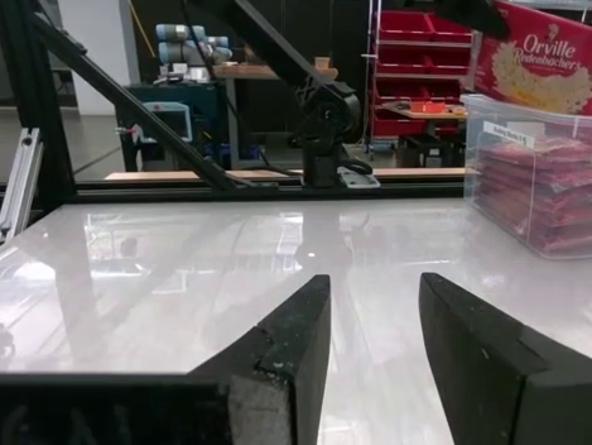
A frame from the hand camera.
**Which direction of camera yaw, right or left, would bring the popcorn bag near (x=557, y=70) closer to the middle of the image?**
right

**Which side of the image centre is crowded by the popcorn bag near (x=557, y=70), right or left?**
right

